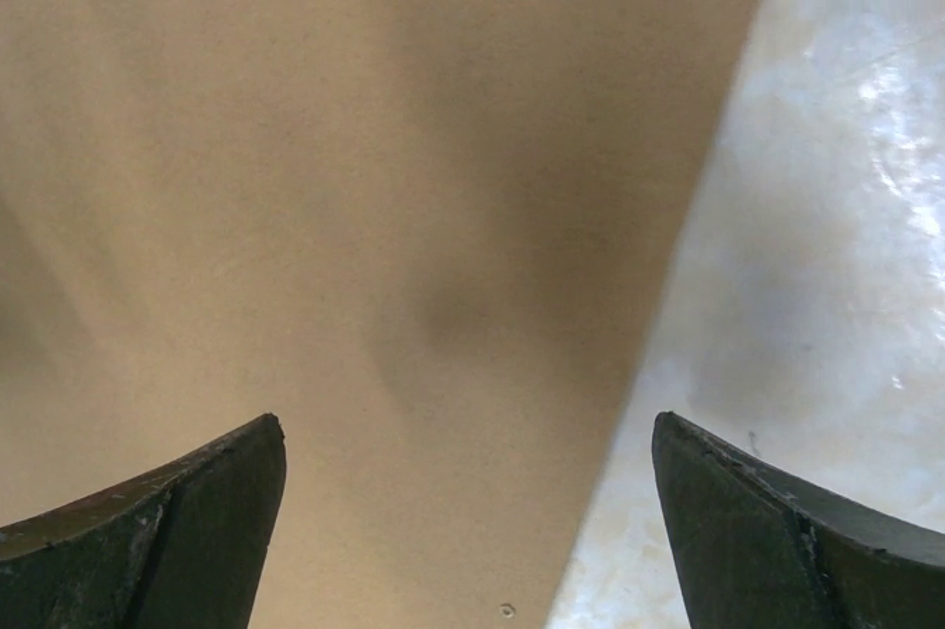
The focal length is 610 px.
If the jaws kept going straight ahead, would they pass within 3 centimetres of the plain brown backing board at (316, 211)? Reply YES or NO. NO
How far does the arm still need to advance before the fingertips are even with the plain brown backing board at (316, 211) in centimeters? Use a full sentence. Projected onto the approach axis, the distance from the fingertips to the plain brown backing board at (316, 211) comes to 6.3 centimetres.
